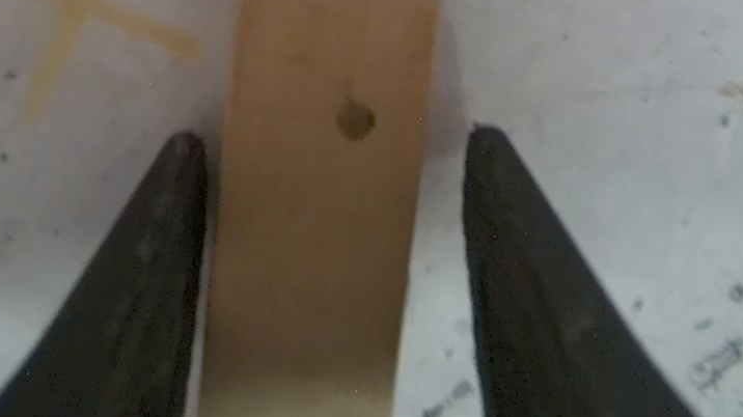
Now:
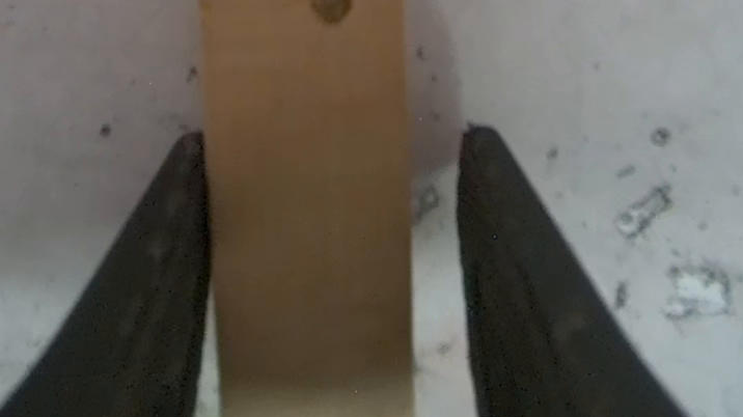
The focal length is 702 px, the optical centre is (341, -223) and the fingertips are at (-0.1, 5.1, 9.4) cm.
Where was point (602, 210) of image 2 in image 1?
[678, 360]
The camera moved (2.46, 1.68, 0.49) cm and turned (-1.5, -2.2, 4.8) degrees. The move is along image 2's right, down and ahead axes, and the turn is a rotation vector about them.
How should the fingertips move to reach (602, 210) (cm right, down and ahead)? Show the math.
Match in image 1: (678, 360)
Lens distortion: small
Without the rotation = (678, 360) rotated by (1.5, 2.2, -4.8) degrees = (752, 310)
Shift in x = 752 − 602 = 150 px
Pixels from centre = 752 − 341 = 411 px
Depth = (focal length × move right − pixels from centre × move ahead) / shift = (702 × 2.46 − 411 × 0.49) / 150 = (1726.92 − 201.39) / 150 = 1525.53 / 150 = 10.2 cm
Right of the camera ≈ 3.8 cm
Down from the camera ≈ 5.9 cm
From the fingertips = (right, down, depth) − fingertips = (3.8, 5.9, 10.2) − (-0.1, 5.1, 9.4) = (3.9, 0.8, 0.8) cm
Between the fingers? maybe
